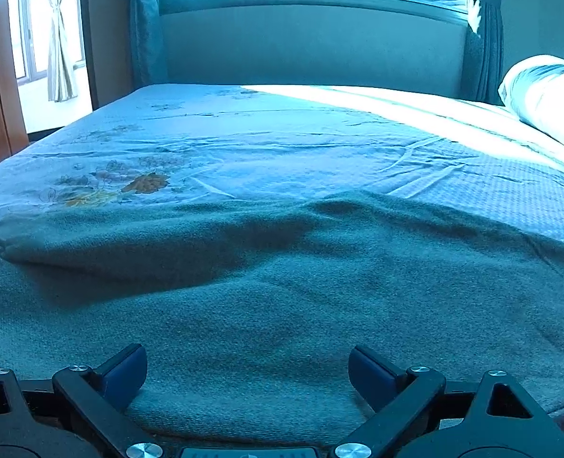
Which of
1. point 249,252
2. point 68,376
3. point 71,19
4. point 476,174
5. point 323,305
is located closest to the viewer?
point 68,376

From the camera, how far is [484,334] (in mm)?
173

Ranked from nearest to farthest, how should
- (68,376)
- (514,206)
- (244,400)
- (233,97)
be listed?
(68,376) < (244,400) < (514,206) < (233,97)

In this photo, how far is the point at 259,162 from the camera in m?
0.44

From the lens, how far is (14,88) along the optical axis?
172.8 centimetres

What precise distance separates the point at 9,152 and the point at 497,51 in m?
2.87

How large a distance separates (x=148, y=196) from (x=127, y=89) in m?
1.49

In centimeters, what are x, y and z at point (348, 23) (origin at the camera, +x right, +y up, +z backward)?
(33.7, 99.9, -149.3)

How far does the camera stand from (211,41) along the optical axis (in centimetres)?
151.8

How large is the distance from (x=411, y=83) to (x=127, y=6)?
1.42 metres

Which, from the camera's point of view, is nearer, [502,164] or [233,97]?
[502,164]

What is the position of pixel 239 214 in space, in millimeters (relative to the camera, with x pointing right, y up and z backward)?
(-31, 11, -263)

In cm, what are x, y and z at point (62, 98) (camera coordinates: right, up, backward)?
(-214.1, 137.5, -289.3)

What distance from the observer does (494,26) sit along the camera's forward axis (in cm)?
134.4

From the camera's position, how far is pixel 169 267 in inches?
8.30

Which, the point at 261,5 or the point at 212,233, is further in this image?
the point at 261,5

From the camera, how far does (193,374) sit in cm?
14.8

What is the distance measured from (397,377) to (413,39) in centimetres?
184.7

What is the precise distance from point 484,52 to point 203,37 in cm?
137.6

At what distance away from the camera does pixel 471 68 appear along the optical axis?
4.956ft

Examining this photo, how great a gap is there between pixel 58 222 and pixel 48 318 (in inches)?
3.68

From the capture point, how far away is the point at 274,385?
0.481ft

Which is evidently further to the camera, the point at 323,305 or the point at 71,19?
the point at 71,19
